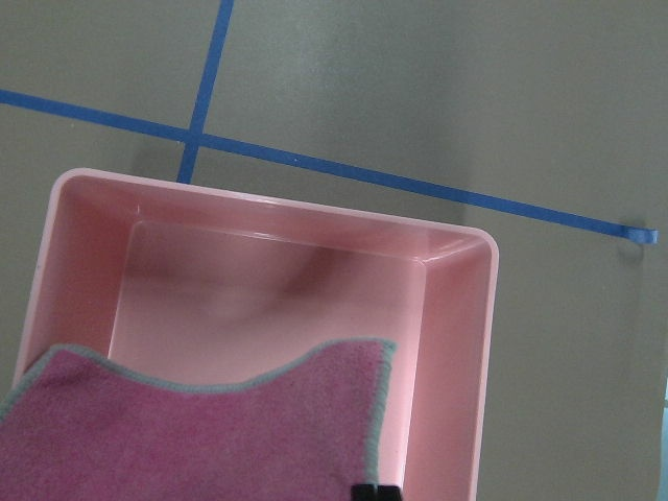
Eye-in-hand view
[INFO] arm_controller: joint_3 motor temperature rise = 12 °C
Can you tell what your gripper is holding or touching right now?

Not clear; the gripper is barely visible

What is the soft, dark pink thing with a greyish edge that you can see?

A cloth, perhaps a towel

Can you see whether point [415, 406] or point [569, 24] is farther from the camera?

Point [569, 24].

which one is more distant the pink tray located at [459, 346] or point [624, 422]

Point [624, 422].

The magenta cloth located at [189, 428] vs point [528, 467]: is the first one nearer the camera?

Yep.

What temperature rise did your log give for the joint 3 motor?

12 °C

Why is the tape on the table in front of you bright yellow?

The tape on the table is blue, not yellow.

